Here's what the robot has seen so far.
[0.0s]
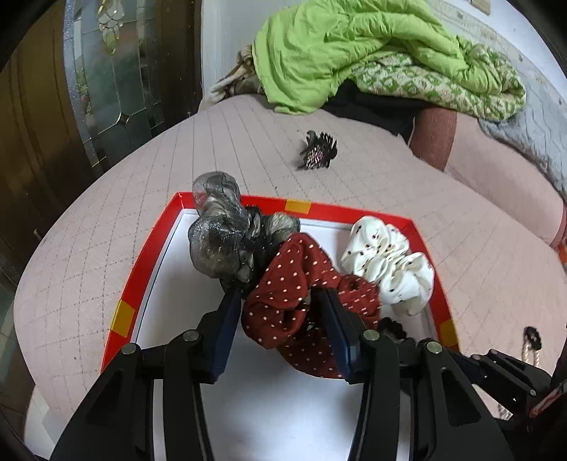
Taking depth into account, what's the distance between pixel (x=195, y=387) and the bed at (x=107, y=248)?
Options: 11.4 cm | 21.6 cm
21.6 cm
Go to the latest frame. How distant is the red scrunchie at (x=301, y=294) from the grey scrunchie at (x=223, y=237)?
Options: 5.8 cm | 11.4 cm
5.8 cm
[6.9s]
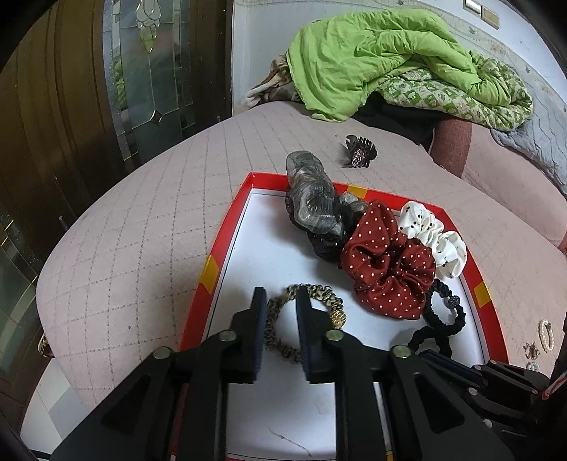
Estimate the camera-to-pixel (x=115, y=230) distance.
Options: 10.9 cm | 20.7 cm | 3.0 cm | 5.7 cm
20.7 cm
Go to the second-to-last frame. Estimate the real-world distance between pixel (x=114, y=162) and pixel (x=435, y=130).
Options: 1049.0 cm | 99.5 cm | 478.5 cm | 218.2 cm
99.5 cm
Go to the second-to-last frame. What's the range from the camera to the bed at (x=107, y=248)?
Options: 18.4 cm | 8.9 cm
18.4 cm
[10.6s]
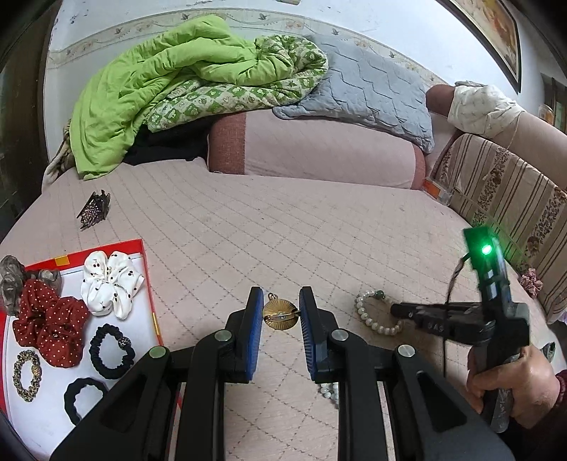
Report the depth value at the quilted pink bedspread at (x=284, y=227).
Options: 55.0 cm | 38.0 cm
38.0 cm
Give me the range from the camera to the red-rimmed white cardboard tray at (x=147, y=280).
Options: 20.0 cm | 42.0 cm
20.0 cm
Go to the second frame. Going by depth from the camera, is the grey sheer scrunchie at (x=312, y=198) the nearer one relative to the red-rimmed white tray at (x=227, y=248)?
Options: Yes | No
Yes
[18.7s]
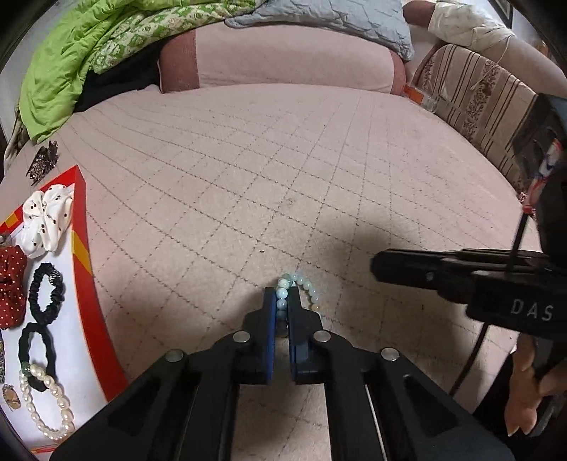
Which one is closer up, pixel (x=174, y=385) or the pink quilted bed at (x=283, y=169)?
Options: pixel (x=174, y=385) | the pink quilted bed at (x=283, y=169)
pixel (x=174, y=385)
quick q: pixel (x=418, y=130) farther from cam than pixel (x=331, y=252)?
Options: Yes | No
Yes
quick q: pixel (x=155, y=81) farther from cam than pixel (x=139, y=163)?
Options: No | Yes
Yes
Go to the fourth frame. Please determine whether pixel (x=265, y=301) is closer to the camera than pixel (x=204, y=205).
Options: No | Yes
Yes
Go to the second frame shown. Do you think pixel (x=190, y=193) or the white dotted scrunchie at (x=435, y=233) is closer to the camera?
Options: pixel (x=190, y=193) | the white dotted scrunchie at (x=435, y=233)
the white dotted scrunchie at (x=435, y=233)
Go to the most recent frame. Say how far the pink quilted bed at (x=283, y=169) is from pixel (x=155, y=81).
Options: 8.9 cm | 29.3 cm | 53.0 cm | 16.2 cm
53.0 cm
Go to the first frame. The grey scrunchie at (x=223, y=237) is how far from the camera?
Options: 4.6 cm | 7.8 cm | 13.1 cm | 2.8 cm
13.1 cm
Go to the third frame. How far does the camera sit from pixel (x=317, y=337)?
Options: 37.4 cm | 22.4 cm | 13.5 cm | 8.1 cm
8.1 cm
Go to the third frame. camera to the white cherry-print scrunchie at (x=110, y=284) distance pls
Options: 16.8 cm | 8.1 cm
16.8 cm
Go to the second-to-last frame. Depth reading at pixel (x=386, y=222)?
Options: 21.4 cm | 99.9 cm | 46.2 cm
46.2 cm
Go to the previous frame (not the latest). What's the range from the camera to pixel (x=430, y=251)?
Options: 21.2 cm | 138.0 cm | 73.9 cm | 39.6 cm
39.6 cm
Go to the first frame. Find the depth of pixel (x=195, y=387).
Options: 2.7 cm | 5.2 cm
5.2 cm
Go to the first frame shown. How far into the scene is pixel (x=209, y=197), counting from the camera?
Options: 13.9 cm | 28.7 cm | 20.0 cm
13.9 cm
